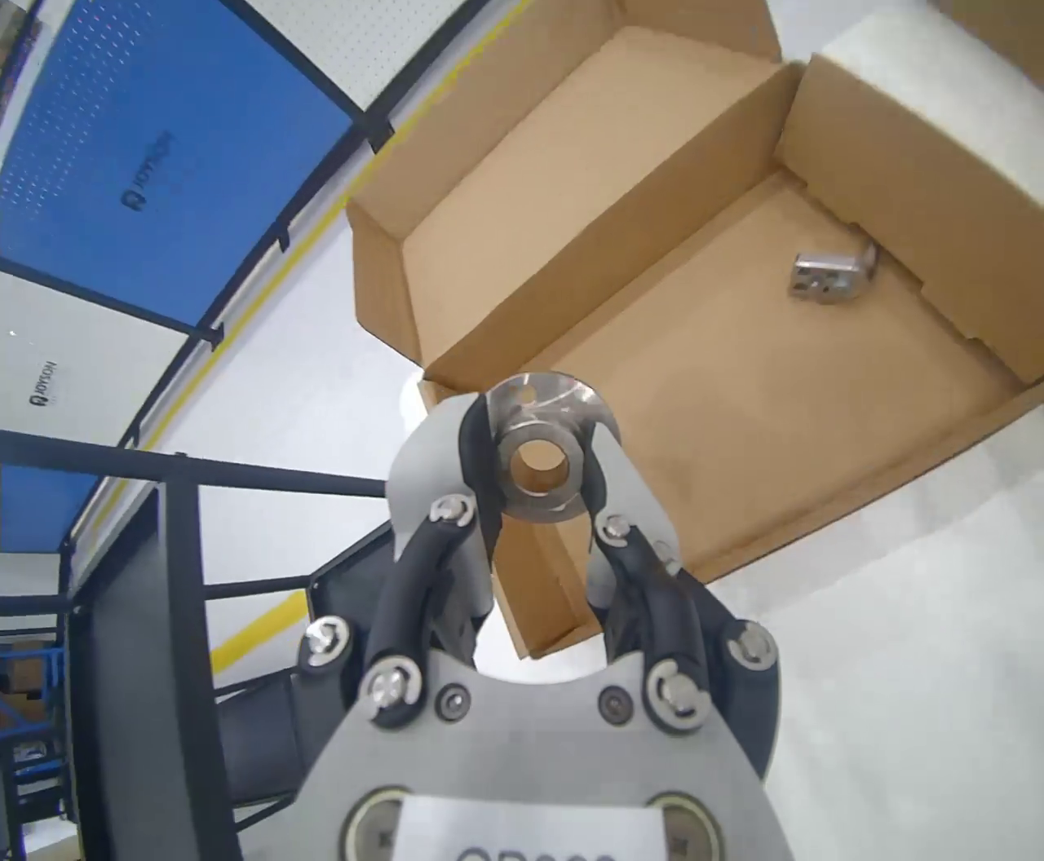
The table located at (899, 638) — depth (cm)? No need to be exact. 18 centimeters
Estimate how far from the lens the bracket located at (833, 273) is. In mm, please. 219 millimeters
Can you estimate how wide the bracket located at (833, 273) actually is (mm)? 29 millimeters
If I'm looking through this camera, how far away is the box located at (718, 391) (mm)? 245 millimeters
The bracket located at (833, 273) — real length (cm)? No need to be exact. 5 centimeters
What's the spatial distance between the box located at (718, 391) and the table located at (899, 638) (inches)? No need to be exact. 6 inches
